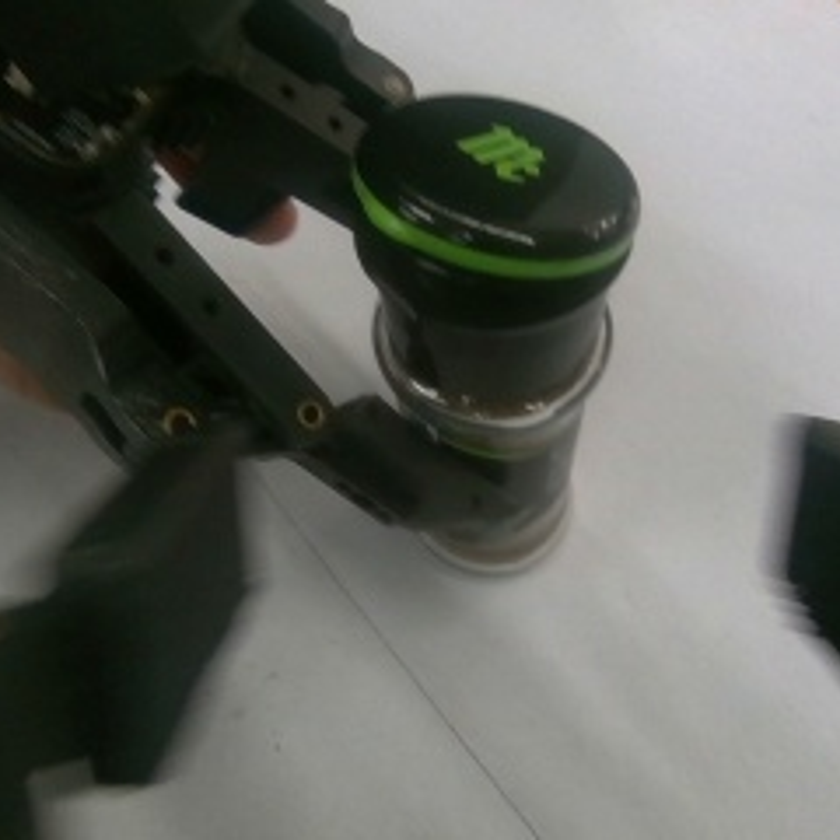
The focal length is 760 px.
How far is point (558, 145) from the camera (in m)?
0.11
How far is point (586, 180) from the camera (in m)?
0.11
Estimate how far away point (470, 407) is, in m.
0.12
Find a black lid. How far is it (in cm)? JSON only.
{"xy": [491, 187], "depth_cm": 10.3}
